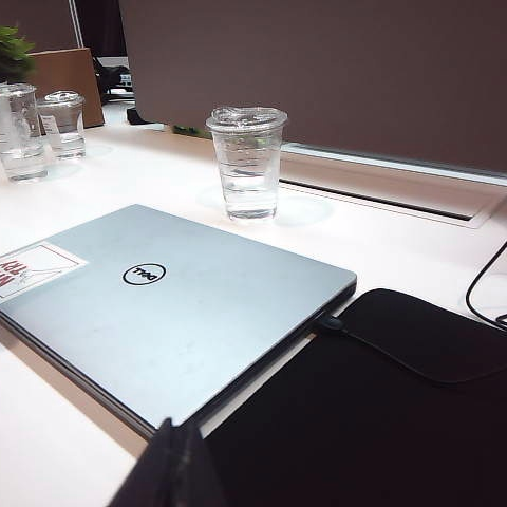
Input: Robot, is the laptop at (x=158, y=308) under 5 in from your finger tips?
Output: No
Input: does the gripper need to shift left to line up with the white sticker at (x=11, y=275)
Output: Yes
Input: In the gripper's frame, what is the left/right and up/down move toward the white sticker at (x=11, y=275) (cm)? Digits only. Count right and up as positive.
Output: -20.7, -18.1
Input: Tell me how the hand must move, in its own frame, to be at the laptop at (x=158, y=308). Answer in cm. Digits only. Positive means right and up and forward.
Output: -5.2, -16.4, 24.8
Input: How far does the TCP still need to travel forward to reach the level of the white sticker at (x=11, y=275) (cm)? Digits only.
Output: 32.0
